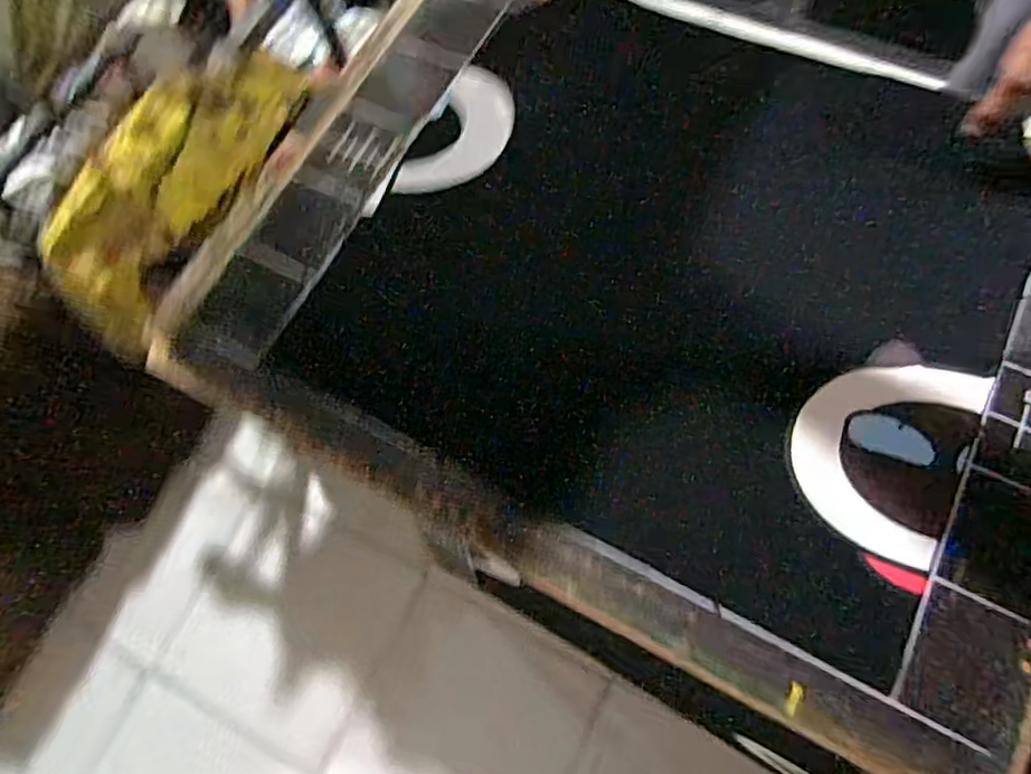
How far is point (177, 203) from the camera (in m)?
0.704
